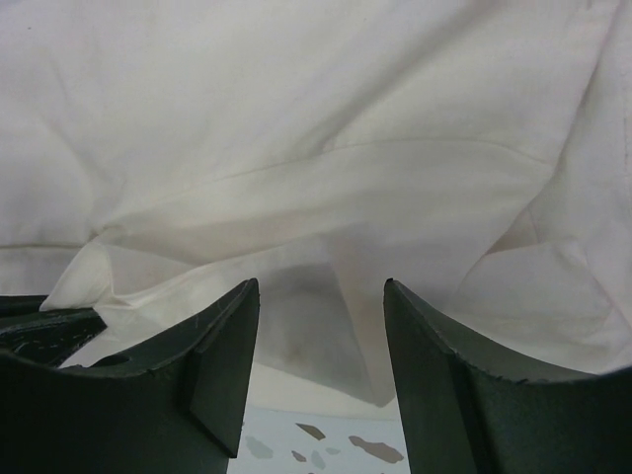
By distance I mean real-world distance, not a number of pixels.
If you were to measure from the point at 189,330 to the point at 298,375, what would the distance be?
0.425 ft

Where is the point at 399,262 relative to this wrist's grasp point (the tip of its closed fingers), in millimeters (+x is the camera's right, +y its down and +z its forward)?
(36, -9, 29)

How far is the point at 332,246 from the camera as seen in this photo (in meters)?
0.182

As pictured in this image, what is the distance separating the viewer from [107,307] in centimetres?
20.4

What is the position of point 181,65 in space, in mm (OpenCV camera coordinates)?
(-68, -84, 182)

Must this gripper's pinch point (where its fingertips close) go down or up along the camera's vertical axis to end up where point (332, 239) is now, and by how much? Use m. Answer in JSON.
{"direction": "up", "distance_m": 0.020}

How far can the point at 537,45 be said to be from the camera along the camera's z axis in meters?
0.139

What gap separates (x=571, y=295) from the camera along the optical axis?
14.5cm

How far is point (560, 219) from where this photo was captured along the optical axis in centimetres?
15.5

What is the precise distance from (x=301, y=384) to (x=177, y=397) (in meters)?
0.156

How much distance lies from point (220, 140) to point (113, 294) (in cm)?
9.9

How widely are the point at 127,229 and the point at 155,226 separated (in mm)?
19

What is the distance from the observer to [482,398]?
0.059 m

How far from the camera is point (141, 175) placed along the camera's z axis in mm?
208

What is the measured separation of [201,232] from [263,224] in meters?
0.036

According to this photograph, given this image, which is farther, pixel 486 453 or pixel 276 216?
pixel 276 216

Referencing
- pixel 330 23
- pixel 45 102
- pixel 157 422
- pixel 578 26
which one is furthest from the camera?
pixel 45 102

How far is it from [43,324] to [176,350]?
145mm

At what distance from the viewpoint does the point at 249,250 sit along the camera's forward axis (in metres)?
0.198

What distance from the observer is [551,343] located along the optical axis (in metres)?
0.153

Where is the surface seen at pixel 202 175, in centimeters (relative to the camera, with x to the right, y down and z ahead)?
(-6.1, -3.4, 19.7)

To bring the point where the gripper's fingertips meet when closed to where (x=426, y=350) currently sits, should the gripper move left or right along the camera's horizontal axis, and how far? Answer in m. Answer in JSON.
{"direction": "right", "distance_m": 0.025}

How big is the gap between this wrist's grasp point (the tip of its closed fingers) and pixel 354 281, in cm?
4.2

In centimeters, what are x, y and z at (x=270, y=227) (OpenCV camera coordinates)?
(-2.6, -0.8, 19.1)

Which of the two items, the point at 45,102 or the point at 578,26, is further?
the point at 45,102

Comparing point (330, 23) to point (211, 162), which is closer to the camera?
point (330, 23)

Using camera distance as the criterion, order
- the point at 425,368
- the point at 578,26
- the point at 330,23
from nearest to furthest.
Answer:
the point at 425,368, the point at 578,26, the point at 330,23
